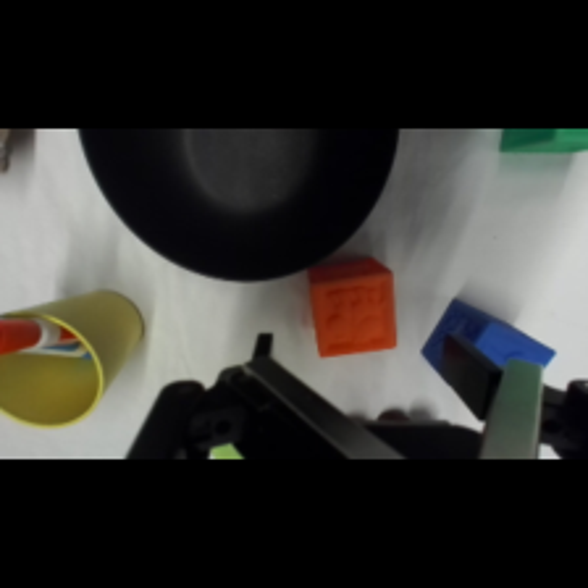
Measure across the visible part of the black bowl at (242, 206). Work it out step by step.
Actual size ≈ 15.2 cm
Edges: (114, 204), (374, 204)
Apparent size = 374 - 114 = 260 px
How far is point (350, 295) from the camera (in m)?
0.22
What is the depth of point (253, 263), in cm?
21.1
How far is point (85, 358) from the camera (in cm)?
27.4
